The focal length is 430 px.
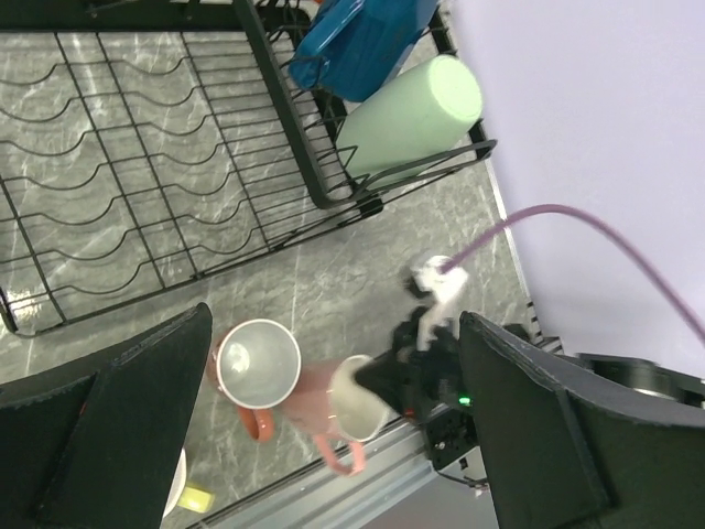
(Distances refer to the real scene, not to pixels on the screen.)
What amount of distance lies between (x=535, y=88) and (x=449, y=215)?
0.297 metres

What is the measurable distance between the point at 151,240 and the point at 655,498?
0.463m

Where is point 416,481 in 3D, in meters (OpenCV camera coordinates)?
(0.090, 0.293, 0.588)

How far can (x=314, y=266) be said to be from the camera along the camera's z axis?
563 millimetres

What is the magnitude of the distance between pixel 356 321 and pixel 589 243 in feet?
1.520

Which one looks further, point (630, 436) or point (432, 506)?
point (432, 506)

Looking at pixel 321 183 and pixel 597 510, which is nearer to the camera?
pixel 597 510

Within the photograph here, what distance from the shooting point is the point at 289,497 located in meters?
0.486

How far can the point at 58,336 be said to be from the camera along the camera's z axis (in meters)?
0.397

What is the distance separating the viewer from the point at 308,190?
30.1 centimetres

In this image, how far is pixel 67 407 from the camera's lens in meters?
0.072

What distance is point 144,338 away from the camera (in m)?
0.108

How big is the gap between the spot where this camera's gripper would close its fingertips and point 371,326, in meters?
0.453

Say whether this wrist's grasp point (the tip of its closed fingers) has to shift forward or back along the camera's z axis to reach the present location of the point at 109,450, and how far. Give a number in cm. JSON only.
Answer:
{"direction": "back", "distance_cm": 6.3}

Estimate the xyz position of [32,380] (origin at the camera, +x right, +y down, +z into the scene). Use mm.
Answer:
(-62, 22, 83)

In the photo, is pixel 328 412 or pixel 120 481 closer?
pixel 120 481

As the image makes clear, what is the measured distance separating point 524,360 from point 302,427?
0.399 m

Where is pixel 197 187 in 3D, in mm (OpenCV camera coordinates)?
(-173, -90, 486)

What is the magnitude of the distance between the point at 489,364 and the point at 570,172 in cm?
75.7

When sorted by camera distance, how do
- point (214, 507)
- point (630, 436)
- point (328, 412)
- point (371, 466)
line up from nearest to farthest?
1. point (630, 436)
2. point (328, 412)
3. point (214, 507)
4. point (371, 466)

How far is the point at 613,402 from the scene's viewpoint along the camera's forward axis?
75 millimetres

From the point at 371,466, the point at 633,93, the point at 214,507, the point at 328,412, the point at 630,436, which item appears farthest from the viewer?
the point at 633,93

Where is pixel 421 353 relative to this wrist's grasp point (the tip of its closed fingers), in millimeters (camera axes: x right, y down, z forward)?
(66, 56, 221)

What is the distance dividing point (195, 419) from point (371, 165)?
0.317m

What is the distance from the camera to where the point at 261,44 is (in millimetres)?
288

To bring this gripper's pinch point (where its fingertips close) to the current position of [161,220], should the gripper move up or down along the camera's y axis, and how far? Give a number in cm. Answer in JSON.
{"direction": "up", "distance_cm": 6.6}

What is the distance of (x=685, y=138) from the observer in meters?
0.623
